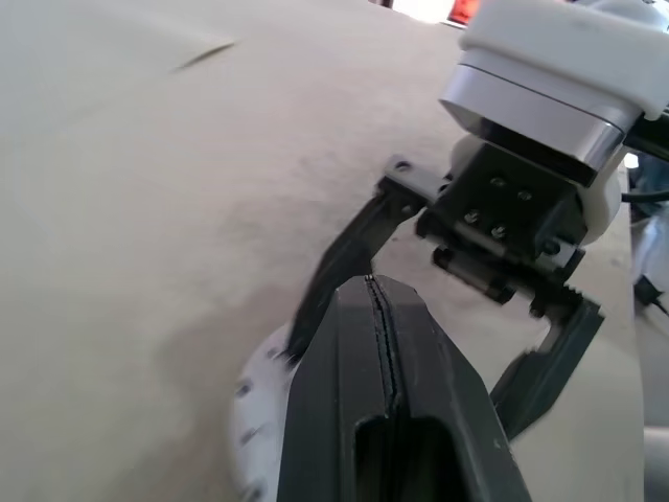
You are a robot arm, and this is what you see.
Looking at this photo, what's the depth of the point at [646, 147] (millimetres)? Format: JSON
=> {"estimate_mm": 102}
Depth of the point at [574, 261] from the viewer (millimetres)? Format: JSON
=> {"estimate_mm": 129}
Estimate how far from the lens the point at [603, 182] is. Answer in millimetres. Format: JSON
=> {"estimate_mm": 117}
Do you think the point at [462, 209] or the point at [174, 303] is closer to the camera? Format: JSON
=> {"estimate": "point at [462, 209]"}
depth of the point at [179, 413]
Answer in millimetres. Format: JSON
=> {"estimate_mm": 153}
